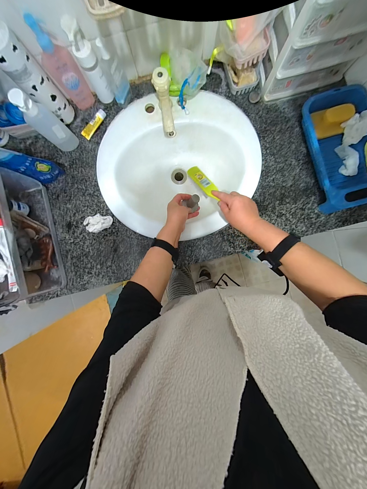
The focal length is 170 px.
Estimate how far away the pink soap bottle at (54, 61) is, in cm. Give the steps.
Edges: (25, 12), (89, 108)
Actual size: about 29.7 cm
Apparent size = sqrt((89 - 25)^2 + (108 - 12)^2) = 115 px
Distance from the camera = focal length * actual size / apparent size = 170 * 29.7 / 115 = 43.9 cm
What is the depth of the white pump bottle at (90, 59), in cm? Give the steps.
Edges: (65, 14), (108, 104)
Actual size: about 25.8 cm
Apparent size = sqrt((108 - 65)^2 + (104 - 14)^2) = 100 px
Distance from the camera = focal length * actual size / apparent size = 170 * 25.8 / 100 = 43.9 cm
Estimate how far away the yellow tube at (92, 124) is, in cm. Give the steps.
Edges: (104, 111), (84, 137)
Actual size: about 10.1 cm
Apparent size = sqrt((104 - 84)^2 + (137 - 111)^2) = 33 px
Distance from the camera = focal length * actual size / apparent size = 170 * 10.1 / 33 = 52.0 cm
